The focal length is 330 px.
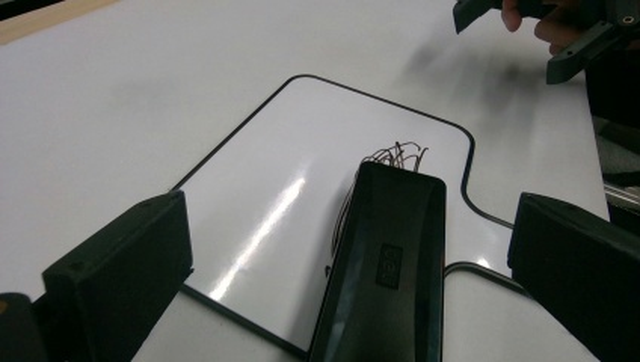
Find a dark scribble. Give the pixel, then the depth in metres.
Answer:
(397, 154), 0.235 metres

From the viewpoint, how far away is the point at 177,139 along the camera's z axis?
0.764ft

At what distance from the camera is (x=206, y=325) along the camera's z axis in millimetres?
153

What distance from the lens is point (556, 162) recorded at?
0.249 m

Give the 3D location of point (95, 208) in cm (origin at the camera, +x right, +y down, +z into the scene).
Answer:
(-13.1, 1.6, 19.0)

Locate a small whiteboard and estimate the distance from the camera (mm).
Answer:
(302,142), 236 mm

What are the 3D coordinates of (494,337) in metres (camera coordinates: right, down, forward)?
(0.085, 0.077, 0.160)

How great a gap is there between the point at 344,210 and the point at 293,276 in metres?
0.051

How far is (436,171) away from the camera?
227 mm

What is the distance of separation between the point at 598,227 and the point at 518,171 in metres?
0.191

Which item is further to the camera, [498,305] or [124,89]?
[124,89]

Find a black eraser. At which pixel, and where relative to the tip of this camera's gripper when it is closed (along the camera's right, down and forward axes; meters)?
(385, 264), offset (0.019, 0.030, 0.032)

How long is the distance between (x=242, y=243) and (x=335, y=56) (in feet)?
0.738

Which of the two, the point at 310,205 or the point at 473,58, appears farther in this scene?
the point at 473,58

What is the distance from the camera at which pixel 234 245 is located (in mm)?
179

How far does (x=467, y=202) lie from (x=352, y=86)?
0.146m

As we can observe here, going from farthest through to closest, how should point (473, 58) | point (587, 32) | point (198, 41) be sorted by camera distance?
point (473, 58), point (198, 41), point (587, 32)

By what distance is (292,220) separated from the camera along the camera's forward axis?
0.631ft

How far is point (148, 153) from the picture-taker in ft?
0.728

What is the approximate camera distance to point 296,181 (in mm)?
212
